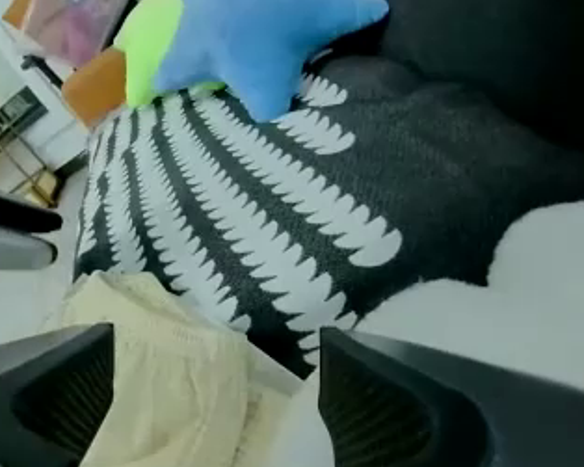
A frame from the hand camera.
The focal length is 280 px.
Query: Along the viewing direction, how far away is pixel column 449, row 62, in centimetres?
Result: Somewhere near 27.8 centimetres.
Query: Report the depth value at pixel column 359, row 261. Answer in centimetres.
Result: The depth is 21.8 centimetres.
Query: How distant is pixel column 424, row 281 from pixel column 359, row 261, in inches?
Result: Approximately 1.9 inches.
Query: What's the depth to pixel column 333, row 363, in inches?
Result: Around 3.3 inches.
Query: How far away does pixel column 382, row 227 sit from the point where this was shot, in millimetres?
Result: Close to 229 millimetres.
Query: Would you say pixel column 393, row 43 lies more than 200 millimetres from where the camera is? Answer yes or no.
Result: yes
